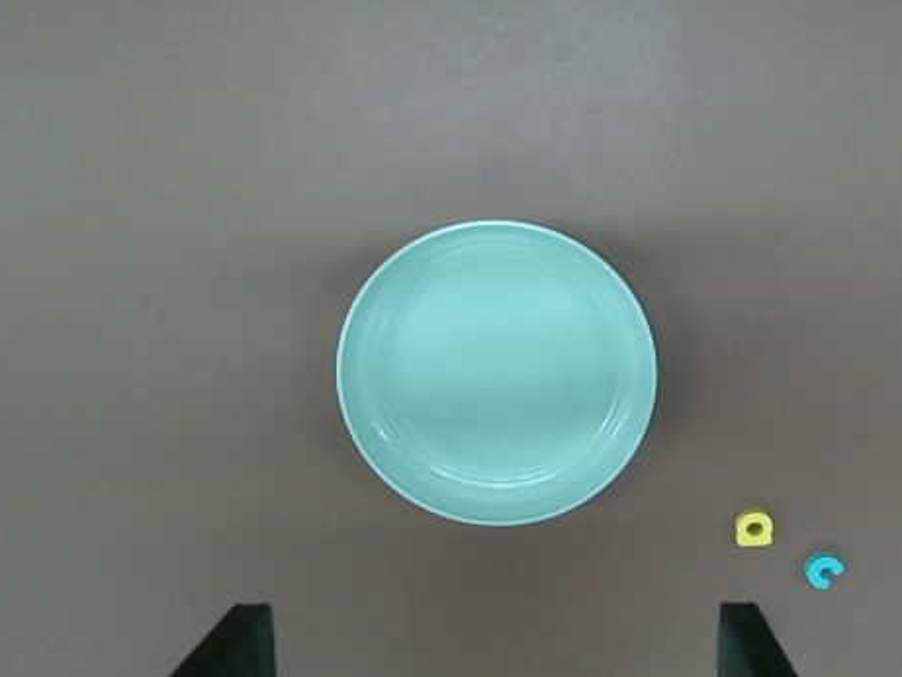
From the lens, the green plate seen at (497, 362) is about 49 centimeters away.
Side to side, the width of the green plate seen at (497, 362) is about 20 centimeters.
